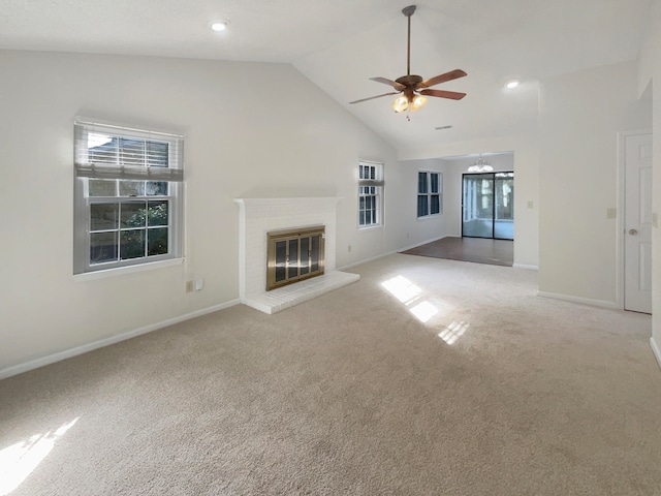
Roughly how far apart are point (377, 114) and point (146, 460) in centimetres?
583

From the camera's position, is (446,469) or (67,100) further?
(67,100)

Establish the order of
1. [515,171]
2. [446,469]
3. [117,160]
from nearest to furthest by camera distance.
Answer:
[446,469] → [117,160] → [515,171]

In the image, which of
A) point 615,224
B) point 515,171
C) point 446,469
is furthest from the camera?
point 515,171

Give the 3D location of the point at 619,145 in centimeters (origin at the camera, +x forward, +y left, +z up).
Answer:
(396, -335, 119)

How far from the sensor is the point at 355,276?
18.2 ft

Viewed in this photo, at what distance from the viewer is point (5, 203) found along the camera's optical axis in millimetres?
2568

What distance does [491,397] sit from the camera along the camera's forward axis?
2311mm

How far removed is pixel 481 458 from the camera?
1767 mm

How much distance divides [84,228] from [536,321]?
4622mm

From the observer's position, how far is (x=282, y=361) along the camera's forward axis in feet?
9.43

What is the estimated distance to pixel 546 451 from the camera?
5.96ft

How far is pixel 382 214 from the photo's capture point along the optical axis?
24.2 ft

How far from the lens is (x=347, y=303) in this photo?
4418 mm

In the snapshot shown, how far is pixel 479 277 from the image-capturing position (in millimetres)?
5746

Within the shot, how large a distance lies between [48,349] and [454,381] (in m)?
3.30

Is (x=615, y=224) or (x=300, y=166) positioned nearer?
(x=615, y=224)

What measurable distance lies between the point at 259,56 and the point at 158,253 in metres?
2.61

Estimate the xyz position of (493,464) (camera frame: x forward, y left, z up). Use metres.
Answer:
(1.72, -0.82, -1.09)

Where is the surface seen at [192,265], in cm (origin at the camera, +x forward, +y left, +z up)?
(388, 157, -19)

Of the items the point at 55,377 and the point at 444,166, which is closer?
the point at 55,377

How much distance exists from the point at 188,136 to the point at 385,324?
296 centimetres

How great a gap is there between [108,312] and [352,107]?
483 cm
